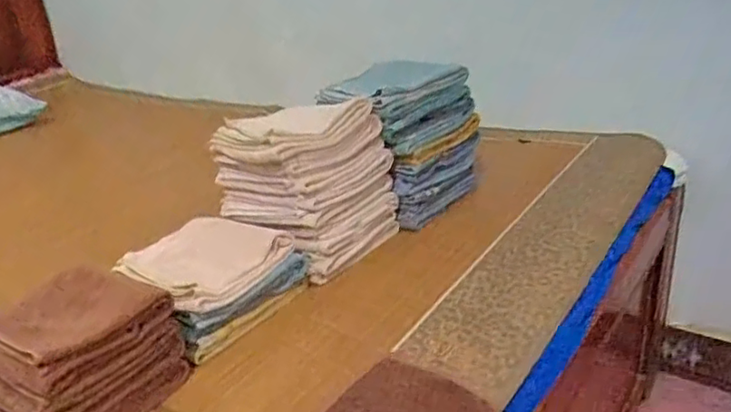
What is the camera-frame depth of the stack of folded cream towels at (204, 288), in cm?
74.7
